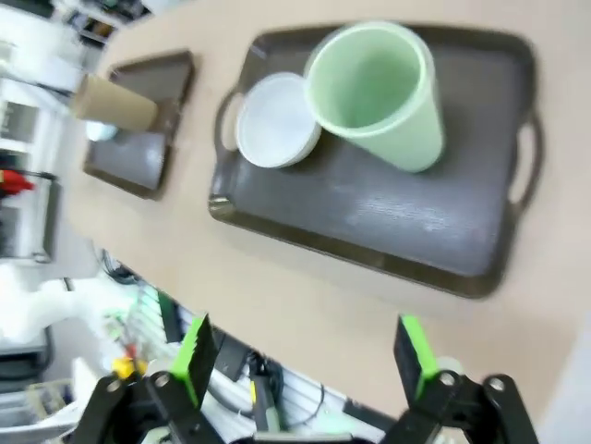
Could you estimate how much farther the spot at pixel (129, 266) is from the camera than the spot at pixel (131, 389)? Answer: 523 millimeters, approximately.
